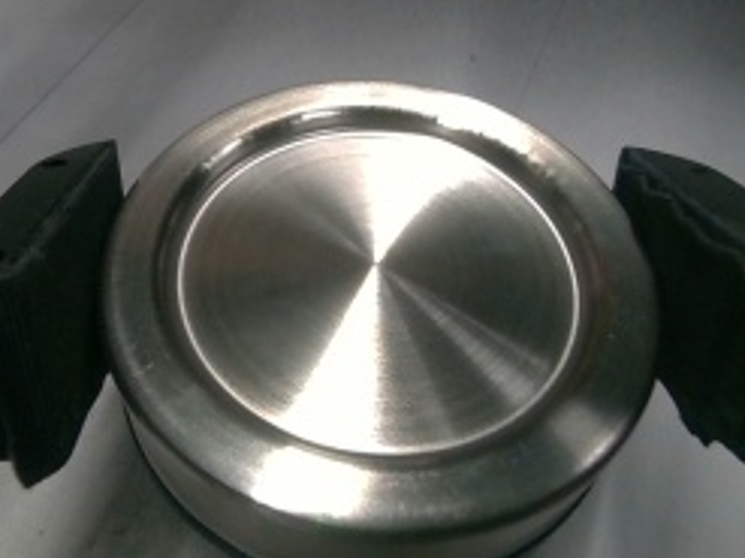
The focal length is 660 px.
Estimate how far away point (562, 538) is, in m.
0.103
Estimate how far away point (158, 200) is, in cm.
8.5
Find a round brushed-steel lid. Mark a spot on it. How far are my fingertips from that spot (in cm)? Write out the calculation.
Where the fingertips would meet: pixel (354, 219), depth ≈ 10.8 cm
Round brushed-steel lid: pixel (381, 300), depth ≈ 8.0 cm
Ahead = object depth − fingertip depth = 8.0 − 10.8 = -2.8 cm
Right of the fingertips ≈ 0.2 cm
Down from the fingertips ≈ 1.1 cm
Straight-line distance = √(ahead² + right² + down²) = √((-2.8)² + 0.2² + 1.1²) = 3.0 cm
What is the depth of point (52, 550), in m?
0.097
